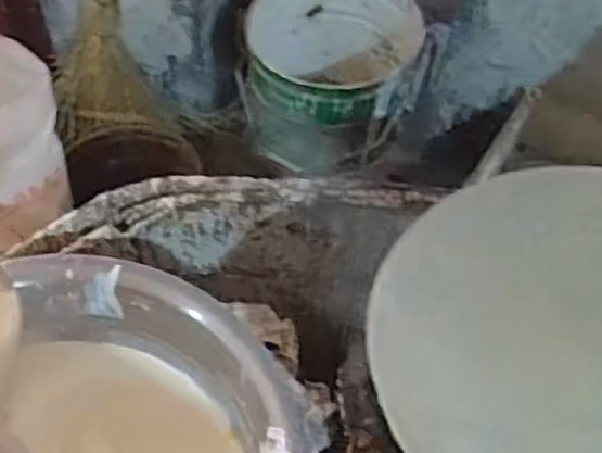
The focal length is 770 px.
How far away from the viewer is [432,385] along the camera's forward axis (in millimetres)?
626

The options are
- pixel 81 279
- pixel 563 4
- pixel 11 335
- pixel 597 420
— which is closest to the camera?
pixel 11 335

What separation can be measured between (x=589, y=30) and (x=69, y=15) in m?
1.068

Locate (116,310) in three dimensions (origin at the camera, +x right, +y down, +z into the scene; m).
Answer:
(-0.203, 0.092, 0.826)

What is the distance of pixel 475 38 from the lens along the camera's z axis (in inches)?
68.26

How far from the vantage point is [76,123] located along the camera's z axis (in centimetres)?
162.5

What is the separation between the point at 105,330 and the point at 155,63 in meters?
0.956

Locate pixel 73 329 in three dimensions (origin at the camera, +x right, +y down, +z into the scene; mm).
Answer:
(-263, 118, 856)

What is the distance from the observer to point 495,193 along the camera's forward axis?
711 mm

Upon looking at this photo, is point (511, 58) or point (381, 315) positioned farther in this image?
point (511, 58)

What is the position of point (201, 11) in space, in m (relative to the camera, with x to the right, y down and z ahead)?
(-0.210, -0.439, 1.621)

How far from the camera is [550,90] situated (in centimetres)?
177.1

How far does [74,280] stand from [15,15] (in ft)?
3.251

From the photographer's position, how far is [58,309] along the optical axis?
0.831 metres

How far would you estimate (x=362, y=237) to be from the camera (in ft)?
3.639

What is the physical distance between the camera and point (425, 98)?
1849 millimetres

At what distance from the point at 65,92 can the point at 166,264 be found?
0.671 m

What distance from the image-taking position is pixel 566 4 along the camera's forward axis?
1.619m

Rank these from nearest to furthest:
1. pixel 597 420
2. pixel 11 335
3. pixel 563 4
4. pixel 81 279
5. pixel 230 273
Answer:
pixel 11 335
pixel 597 420
pixel 81 279
pixel 230 273
pixel 563 4

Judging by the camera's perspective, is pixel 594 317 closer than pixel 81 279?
Yes

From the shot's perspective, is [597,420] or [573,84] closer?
[597,420]

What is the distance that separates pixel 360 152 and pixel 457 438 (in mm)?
904

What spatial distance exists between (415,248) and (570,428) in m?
0.188
